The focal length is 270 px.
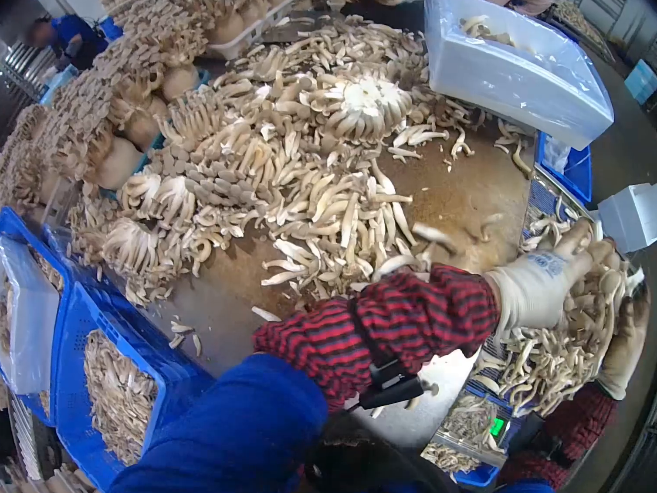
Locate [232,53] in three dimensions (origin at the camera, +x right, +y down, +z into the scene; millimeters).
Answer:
(-337, -691, 728)

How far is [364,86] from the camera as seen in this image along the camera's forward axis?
44.5 centimetres

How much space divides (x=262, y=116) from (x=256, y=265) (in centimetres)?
29.4

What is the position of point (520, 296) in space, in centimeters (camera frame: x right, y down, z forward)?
(16.7, 4.0, 18.8)

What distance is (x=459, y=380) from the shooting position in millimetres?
407

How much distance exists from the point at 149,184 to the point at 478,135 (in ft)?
2.501

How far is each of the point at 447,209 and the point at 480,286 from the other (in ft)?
1.093

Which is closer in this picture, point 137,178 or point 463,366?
point 463,366

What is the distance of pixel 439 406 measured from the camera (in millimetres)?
401

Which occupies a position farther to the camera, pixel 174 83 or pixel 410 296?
pixel 174 83

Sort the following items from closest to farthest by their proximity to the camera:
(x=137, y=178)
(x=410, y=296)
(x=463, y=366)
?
(x=410, y=296)
(x=463, y=366)
(x=137, y=178)

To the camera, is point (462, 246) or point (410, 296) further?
point (462, 246)

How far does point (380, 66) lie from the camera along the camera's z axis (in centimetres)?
55.5

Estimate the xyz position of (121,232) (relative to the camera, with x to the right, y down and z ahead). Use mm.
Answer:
(-470, -40, 477)

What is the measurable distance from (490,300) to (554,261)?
0.090 m

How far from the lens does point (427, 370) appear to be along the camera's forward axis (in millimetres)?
422

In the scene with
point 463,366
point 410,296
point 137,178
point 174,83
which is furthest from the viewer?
point 174,83

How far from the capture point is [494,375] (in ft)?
1.632

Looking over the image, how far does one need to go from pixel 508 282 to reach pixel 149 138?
2.527 feet

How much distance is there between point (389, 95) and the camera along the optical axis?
0.451 metres

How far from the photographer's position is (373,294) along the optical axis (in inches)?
10.22

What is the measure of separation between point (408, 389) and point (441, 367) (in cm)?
22.5

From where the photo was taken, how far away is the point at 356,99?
43.9 centimetres
